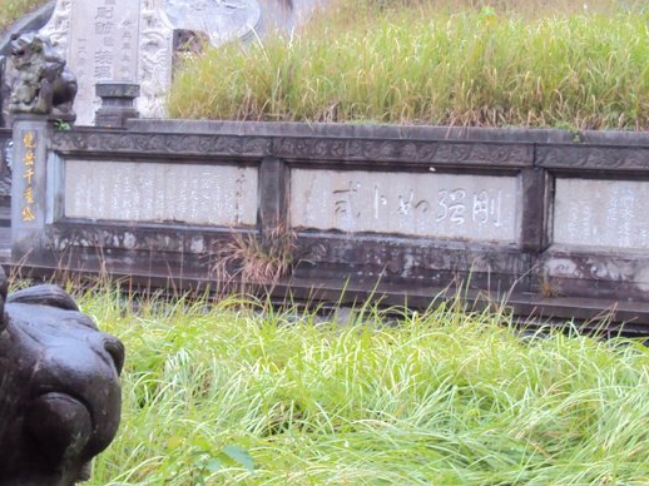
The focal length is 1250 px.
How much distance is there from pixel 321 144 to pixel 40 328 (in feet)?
17.2

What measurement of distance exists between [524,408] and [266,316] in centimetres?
217

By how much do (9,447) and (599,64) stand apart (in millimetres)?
6138

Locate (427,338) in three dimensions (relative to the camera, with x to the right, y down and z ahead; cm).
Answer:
(47, 43, 566)

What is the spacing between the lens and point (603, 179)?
7042mm

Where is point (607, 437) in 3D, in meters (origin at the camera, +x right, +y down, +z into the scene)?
(0.94, 0.65, 4.18)

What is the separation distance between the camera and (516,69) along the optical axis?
25.8 ft

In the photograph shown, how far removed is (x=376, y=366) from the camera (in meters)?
5.02

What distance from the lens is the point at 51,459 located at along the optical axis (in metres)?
2.30

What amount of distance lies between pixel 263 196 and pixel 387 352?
275 centimetres

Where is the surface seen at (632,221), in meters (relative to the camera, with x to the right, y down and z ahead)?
(1.72, -0.12, 7.02)

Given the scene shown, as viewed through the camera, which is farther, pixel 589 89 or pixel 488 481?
pixel 589 89

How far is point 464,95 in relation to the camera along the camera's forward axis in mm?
7846

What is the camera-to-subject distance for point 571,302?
6.98 m

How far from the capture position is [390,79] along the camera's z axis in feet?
26.3

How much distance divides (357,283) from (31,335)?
5.20m

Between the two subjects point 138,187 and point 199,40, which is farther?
point 199,40

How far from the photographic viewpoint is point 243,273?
7684mm

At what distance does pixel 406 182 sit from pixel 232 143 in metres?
1.14

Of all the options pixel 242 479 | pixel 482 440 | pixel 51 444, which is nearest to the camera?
pixel 51 444

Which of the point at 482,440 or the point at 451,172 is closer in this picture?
the point at 482,440

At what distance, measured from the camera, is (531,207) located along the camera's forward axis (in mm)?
7141

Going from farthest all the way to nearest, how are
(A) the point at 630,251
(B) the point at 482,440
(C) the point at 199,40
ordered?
(C) the point at 199,40
(A) the point at 630,251
(B) the point at 482,440
